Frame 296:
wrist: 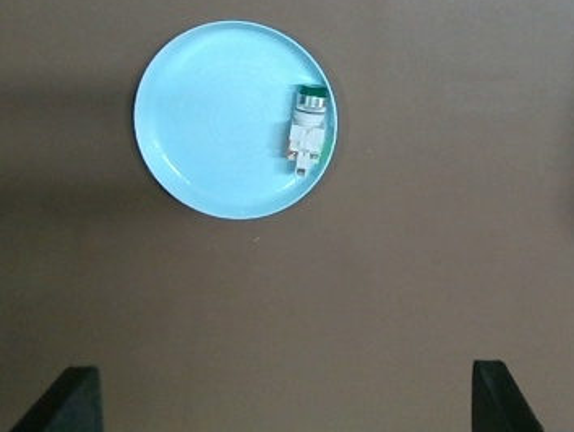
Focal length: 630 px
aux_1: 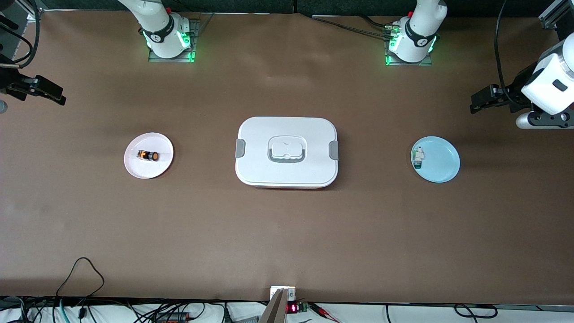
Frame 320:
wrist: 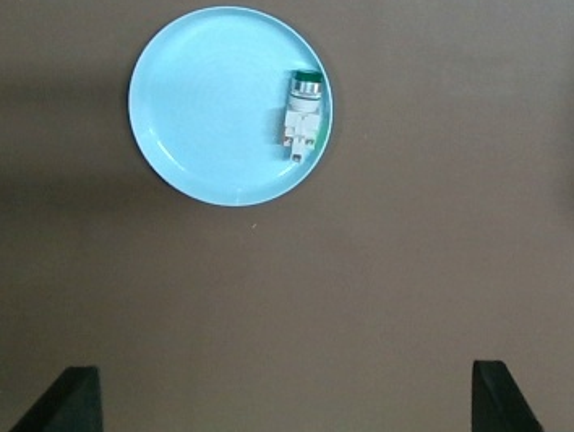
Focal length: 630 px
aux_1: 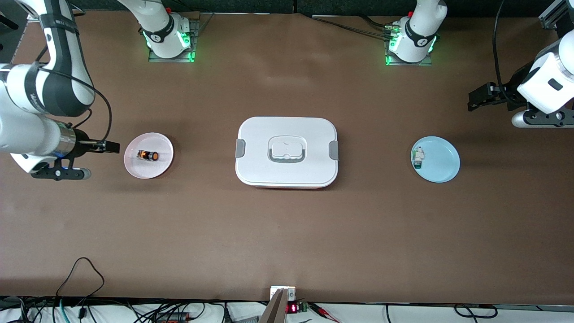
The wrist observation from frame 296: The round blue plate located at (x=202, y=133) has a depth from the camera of 59 centimeters.
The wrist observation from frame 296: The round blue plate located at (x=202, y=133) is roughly 19 centimeters across.
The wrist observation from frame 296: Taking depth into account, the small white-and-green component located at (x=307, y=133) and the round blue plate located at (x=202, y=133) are 10 centimeters apart.
